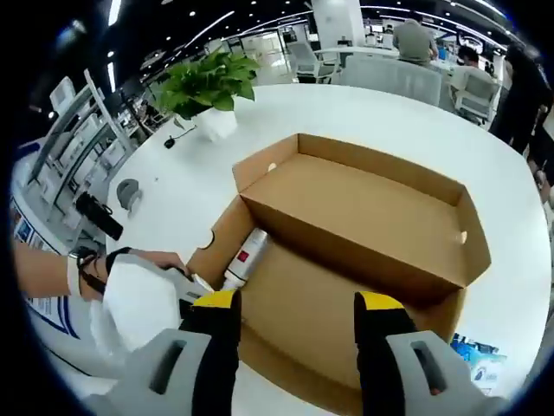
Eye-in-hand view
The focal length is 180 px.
Operator: Is pixel (376,298) more distant from the camera than 6 centimeters?
Robot: yes
Operator: Is pixel (209,349) more distant from the camera than 10 centimeters?
Robot: no
Operator: Please give distance of pixel (376,298) from pixel (209,349). [cm]
Robot: 8.7 centimeters
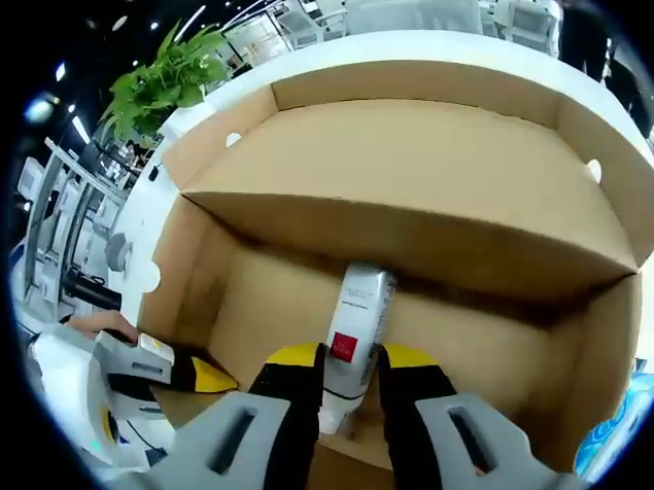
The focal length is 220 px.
Operator: Is pixel (246,118) more distant from the camera than 40 centimeters?
Robot: no
Operator: Is pixel (300,288) more distant from the camera than 8.9 centimeters?
Robot: yes
Operator: Please give distance of pixel (246,118) from pixel (240,312). [cm]
Robot: 19.6 centimeters
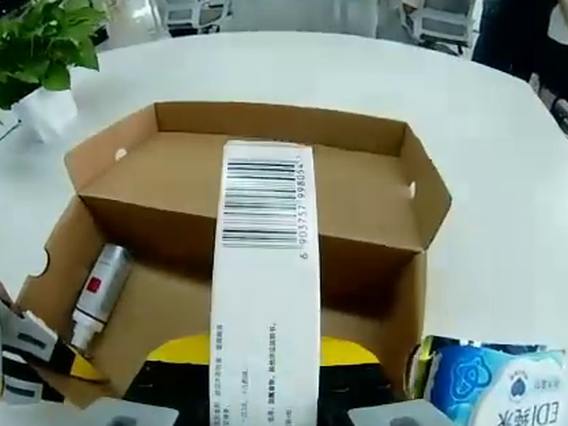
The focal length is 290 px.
Operator: Is pixel (121,177) more distant from the camera than 40 centimeters?
Robot: no
Operator: Is pixel (124,328) more distant from the camera than 9.7 centimeters?
Robot: yes
Operator: Please give distance of pixel (166,247) from pixel (459,260). [cm]
Robot: 30.2 centimeters
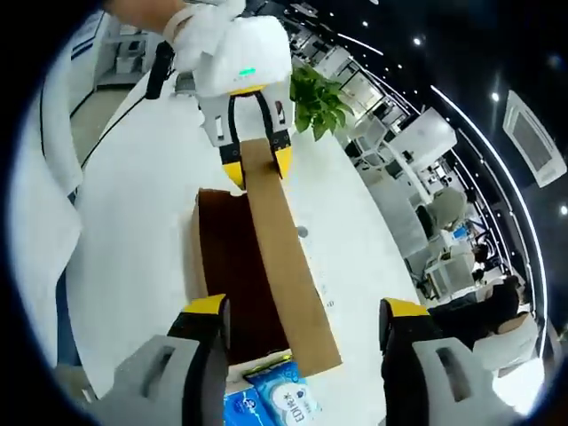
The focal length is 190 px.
Operator: Is pixel (375,191) more distant from the camera than 70 centimeters?
Robot: yes
Operator: Is pixel (366,368) more distant from the camera than 70 centimeters?
Robot: no
Operator: Please give distance of pixel (366,368) from pixel (167,260). [cm]
Robot: 58.0 centimeters
